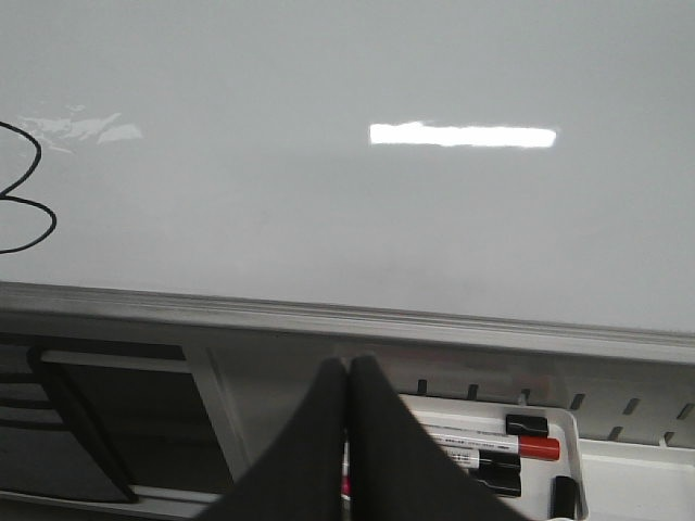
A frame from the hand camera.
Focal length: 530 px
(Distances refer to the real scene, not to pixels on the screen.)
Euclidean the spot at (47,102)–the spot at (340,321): 8.8 inches
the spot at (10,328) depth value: 16.0 inches
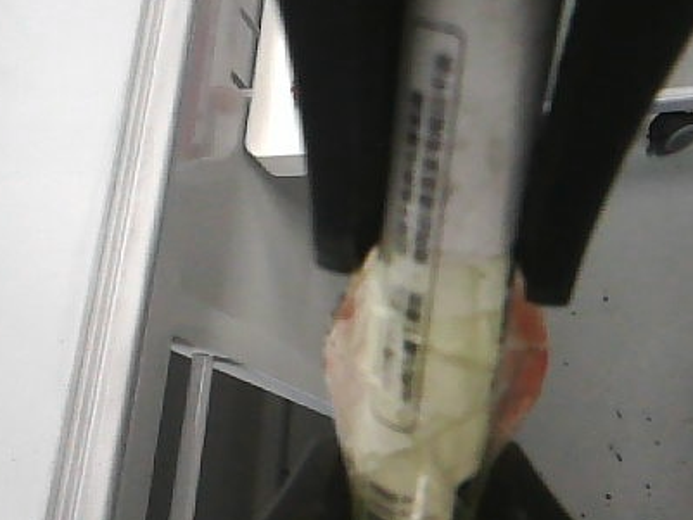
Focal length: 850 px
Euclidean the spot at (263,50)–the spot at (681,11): 17.1 inches
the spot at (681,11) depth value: 2.6 inches
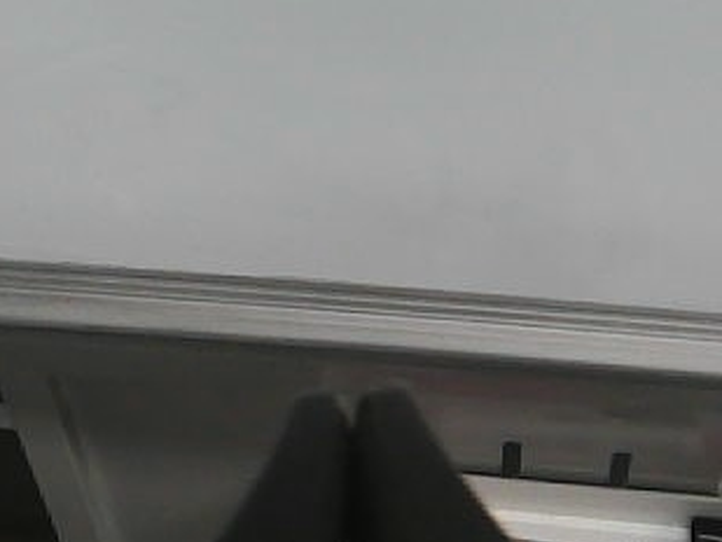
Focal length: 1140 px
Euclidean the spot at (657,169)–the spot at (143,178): 5.7 inches
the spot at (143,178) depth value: 12.9 inches
